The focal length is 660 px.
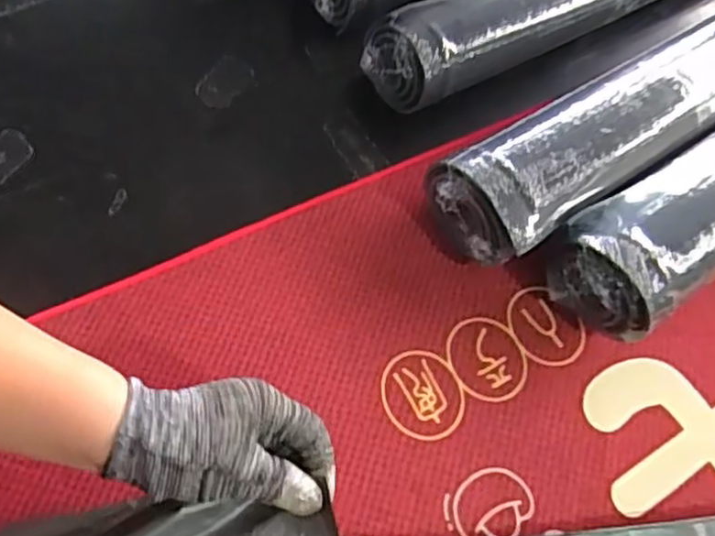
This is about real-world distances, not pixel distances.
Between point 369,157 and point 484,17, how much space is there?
178 mm

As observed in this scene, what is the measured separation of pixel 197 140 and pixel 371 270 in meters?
0.213

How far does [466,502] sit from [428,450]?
0.146ft

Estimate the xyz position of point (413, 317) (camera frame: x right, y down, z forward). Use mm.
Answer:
(46, 39, 619)

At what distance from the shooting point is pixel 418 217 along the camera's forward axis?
25.68 inches

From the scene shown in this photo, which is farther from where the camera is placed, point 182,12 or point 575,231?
point 182,12

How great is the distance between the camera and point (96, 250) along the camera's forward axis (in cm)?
57.0

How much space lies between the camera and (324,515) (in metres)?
0.428

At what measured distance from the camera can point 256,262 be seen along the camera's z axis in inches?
23.60

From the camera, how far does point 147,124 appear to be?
62.7cm

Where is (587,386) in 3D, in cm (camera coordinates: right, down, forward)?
(19.0, 9.3, 62.7)

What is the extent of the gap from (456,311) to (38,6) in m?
0.529

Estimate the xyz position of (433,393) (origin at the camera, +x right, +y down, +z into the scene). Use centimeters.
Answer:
(5.9, 9.9, 59.7)

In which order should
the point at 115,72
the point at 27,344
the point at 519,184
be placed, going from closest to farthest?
the point at 27,344 → the point at 519,184 → the point at 115,72

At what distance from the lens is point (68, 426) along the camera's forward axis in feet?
1.227

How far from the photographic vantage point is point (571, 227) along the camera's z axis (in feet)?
1.944

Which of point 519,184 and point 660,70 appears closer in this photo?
point 519,184

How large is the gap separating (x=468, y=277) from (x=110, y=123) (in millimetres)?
378

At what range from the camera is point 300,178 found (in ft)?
2.121

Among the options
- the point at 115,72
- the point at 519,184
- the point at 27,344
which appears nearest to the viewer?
the point at 27,344

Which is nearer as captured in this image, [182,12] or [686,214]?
[686,214]

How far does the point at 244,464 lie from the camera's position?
40.0 centimetres

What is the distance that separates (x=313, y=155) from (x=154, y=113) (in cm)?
16.8
